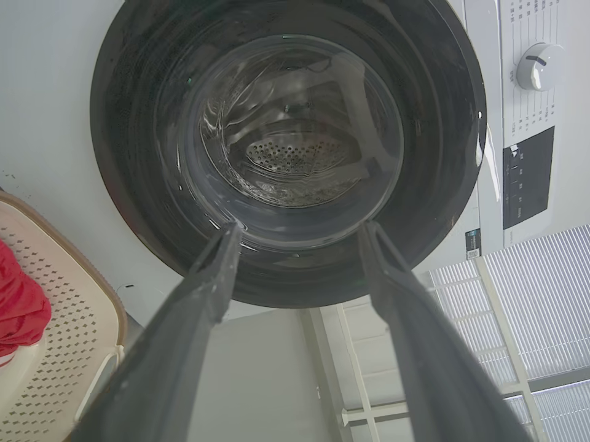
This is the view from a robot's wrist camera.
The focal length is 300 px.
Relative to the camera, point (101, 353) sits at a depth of 19in.
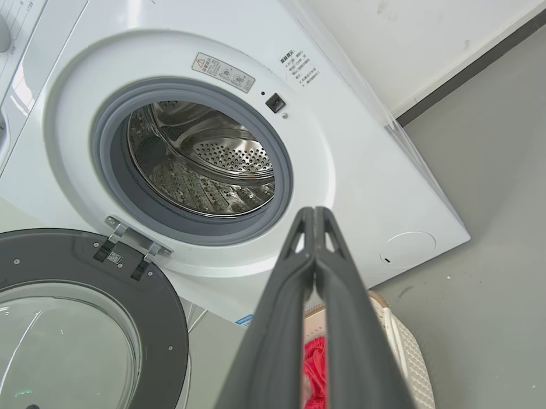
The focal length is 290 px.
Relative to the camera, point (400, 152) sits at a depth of 17in.
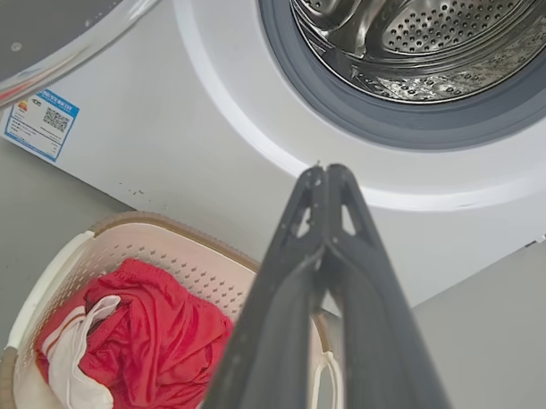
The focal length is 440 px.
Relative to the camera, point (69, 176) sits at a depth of 26in.
